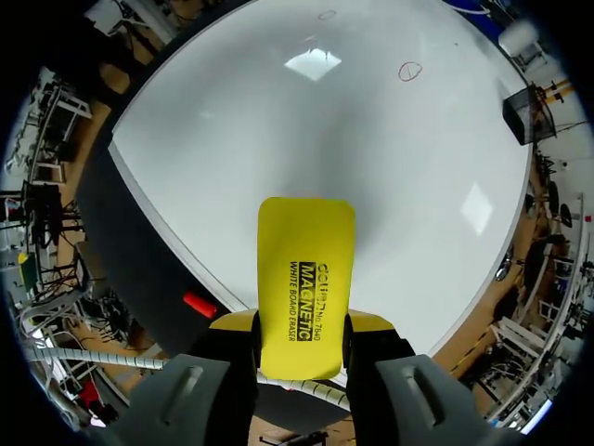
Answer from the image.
the surface at <220, 155> distance to camera: 0.174 m
distance from camera to the surface at <350, 222>: 0.088 m
the surface at <432, 165>/the surface at <152, 315> closer to camera: The surface at <432, 165>
camera-to-surface at <369, 302> distance: 0.175 m
distance between the surface at <368, 265> and the surface at <246, 308>: 0.127 m
point-to-point distance the surface at <369, 302>–the surface at <350, 222>: 0.124 m
depth reading for the surface at <246, 308>: 0.181 m
